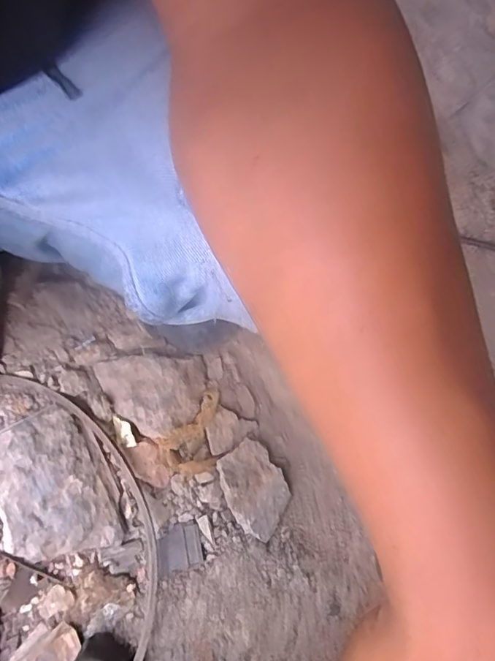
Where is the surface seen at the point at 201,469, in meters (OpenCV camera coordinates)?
(-0.051, 0.156, 0.547)

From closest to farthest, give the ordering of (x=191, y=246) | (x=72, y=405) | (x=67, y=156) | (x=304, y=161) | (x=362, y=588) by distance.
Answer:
1. (x=304, y=161)
2. (x=191, y=246)
3. (x=67, y=156)
4. (x=362, y=588)
5. (x=72, y=405)

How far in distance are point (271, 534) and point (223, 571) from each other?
68 millimetres

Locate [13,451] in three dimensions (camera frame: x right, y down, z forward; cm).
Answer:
(-26.4, 13.6, 55.2)

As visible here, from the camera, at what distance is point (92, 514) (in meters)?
0.542

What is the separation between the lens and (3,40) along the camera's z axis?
0.232 m

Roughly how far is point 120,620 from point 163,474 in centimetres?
15.9

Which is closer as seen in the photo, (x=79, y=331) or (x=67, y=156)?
(x=67, y=156)

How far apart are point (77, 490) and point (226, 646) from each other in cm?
22.8

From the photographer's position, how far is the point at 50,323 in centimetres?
59.5

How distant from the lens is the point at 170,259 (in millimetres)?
228

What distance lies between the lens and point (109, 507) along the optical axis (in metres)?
0.549

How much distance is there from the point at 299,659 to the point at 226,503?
167 millimetres

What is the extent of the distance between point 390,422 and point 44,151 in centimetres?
21.5

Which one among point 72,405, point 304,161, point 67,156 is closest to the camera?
point 304,161

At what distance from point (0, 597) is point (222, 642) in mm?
246

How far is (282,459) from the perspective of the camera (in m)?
0.570

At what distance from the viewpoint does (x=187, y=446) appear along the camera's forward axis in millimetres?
569

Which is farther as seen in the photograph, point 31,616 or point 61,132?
point 31,616

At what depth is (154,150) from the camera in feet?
0.749

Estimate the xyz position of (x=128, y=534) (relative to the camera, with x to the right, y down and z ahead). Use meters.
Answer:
(-0.134, 0.228, 0.547)

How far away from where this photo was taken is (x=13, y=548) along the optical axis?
20.77 inches
